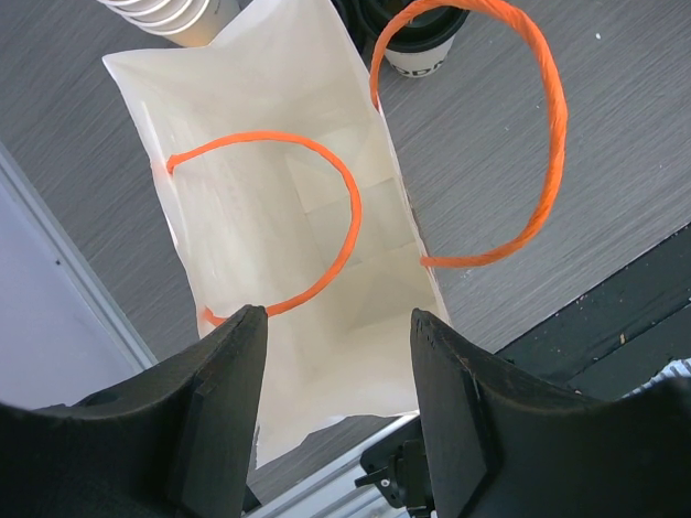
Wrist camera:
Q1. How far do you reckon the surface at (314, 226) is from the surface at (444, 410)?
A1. approximately 38.0 centimeters

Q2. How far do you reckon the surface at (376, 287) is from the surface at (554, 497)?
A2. approximately 40.6 centimeters

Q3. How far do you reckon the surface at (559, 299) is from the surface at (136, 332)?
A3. approximately 47.9 centimeters

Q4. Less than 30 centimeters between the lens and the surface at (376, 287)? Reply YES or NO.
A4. NO

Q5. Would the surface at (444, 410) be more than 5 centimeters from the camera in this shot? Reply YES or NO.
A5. YES

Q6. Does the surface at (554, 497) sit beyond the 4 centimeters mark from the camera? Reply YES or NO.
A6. YES

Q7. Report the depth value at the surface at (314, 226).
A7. approximately 46.8 centimeters

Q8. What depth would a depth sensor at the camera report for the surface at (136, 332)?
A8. approximately 52.4 centimeters

